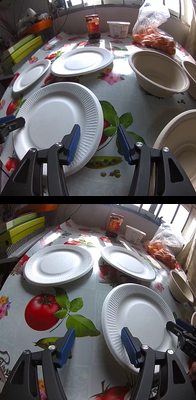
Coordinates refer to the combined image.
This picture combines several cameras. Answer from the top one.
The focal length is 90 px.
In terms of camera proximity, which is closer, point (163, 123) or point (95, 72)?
point (163, 123)

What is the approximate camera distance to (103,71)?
0.696 ft

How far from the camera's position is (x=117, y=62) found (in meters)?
0.233

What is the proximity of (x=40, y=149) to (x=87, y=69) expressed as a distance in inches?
7.22

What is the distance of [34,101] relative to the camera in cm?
16.1

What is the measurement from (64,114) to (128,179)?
5.44 inches

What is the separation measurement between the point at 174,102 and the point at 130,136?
133 mm

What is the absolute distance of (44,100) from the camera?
166mm

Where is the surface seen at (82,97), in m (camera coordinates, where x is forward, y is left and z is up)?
(0.150, 0.025, 0.001)

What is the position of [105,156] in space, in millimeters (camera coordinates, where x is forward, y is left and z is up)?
(104, -10, -76)

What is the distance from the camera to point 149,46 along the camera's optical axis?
0.308m

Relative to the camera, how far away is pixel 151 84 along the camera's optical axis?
0.117 meters

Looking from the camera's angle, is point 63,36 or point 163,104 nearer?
point 163,104

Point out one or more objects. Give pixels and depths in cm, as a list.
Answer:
- white tub (118, 28): 34.8 cm
- far-middle plate (83, 61): 24.4 cm
- red sauce jar (92, 25): 35.4 cm

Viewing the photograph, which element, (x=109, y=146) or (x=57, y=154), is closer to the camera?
(x=57, y=154)

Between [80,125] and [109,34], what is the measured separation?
1.802ft

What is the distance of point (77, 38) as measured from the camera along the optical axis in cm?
46.6

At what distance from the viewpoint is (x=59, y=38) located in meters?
0.478
